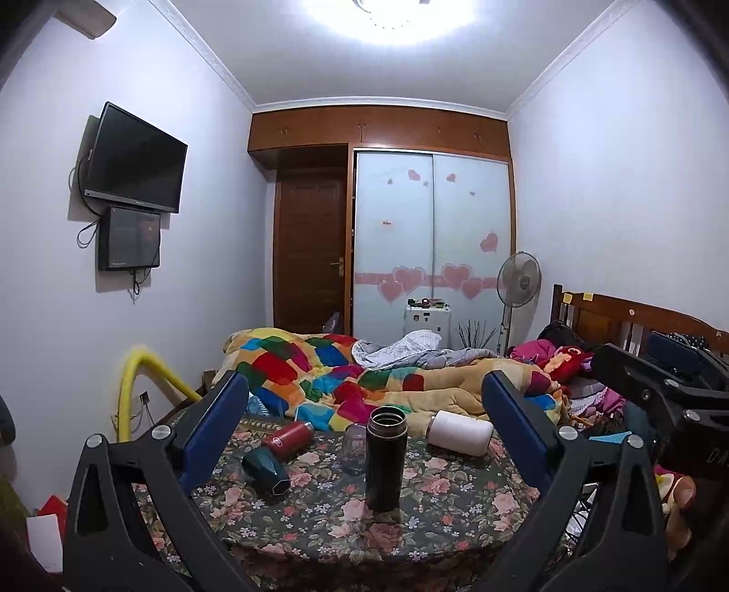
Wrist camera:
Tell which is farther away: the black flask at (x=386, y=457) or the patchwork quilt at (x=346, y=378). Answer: The patchwork quilt
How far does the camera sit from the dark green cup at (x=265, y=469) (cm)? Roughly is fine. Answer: 41 cm
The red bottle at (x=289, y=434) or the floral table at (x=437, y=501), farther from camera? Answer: The red bottle
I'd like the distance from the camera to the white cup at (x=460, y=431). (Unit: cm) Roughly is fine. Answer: 51 cm
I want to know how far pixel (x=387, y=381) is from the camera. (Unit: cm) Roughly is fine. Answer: 105 cm
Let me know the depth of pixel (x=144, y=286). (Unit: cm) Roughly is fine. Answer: 115 cm
